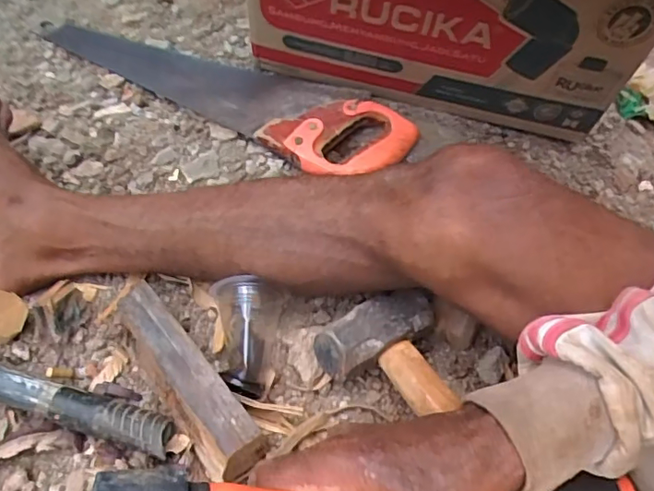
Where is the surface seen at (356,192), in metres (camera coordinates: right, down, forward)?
(0.023, -0.042, 0.417)

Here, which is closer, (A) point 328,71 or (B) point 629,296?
(B) point 629,296

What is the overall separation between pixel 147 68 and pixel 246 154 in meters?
0.158

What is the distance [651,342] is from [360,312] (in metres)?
0.217

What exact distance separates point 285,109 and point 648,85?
0.481 meters

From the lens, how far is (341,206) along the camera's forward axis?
418 millimetres

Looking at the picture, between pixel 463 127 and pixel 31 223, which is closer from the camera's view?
pixel 31 223

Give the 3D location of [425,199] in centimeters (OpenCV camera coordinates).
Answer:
(7.1, -3.3, 38.2)

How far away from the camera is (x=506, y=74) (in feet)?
1.915

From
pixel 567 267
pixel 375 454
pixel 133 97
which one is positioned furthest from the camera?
pixel 133 97

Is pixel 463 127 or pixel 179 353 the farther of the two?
pixel 463 127

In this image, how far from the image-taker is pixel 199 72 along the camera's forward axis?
60.6cm

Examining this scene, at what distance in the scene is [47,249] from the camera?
464 millimetres

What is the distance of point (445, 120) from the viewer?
2.109 feet

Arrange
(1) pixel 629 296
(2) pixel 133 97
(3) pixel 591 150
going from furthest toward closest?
(3) pixel 591 150 > (2) pixel 133 97 > (1) pixel 629 296

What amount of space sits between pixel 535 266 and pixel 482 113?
32.2cm

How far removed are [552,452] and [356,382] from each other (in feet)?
0.724

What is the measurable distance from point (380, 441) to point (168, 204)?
27.8cm

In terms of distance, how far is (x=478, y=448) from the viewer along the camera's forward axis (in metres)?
0.265

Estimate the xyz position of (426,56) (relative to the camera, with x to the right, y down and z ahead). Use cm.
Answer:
(10.8, -20.4, 57.5)

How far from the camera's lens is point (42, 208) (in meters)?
0.457

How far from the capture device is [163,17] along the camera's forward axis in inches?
25.92

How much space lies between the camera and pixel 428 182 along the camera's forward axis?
387 mm
